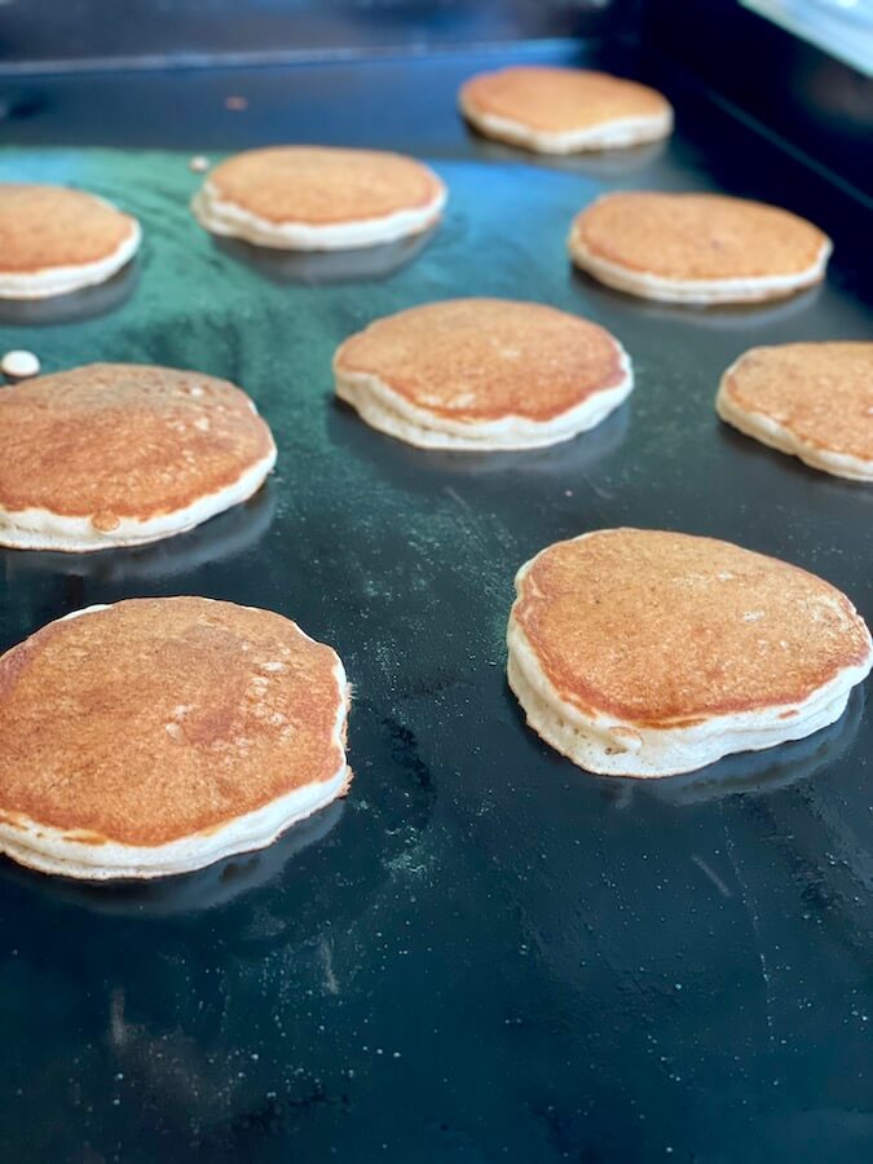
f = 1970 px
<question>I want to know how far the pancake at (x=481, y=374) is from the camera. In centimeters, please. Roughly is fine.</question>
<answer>68 cm</answer>
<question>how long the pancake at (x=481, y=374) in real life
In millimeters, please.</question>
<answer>103 mm</answer>
